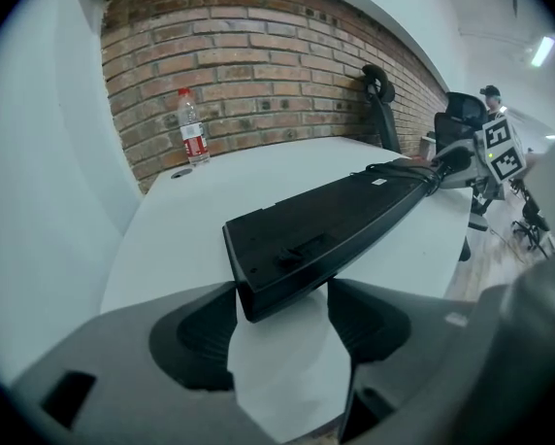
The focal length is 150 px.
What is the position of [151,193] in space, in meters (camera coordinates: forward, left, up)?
(0.295, 0.311, 0.066)

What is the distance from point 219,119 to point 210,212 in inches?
14.77

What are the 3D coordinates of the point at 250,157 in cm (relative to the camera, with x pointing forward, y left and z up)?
(41.1, 8.0, 19.3)

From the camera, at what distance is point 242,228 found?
5.09 inches

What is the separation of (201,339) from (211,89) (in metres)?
0.564

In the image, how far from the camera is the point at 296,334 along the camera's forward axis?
0.100 m

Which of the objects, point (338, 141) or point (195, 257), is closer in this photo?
point (195, 257)

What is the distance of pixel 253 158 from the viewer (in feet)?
1.313

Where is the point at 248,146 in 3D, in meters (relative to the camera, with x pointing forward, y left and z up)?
(0.495, 0.107, 0.281)

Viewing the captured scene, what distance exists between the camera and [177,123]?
34.8cm

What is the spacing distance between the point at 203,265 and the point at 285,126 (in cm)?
56.3

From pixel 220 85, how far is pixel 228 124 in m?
0.131

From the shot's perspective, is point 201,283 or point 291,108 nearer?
point 201,283

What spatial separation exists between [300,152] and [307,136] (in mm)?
215

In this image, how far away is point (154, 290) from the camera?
0.126m

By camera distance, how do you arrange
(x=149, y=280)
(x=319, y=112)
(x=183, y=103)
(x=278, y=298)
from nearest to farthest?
(x=278, y=298) → (x=149, y=280) → (x=183, y=103) → (x=319, y=112)

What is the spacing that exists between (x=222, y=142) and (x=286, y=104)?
279 mm

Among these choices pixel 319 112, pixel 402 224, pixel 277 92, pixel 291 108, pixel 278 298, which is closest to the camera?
pixel 278 298

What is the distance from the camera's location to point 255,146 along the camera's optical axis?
19.88 inches

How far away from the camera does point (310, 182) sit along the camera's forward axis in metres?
0.269

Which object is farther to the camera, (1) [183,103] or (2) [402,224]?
(1) [183,103]

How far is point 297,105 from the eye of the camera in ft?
1.539

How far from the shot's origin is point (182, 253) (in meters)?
0.162
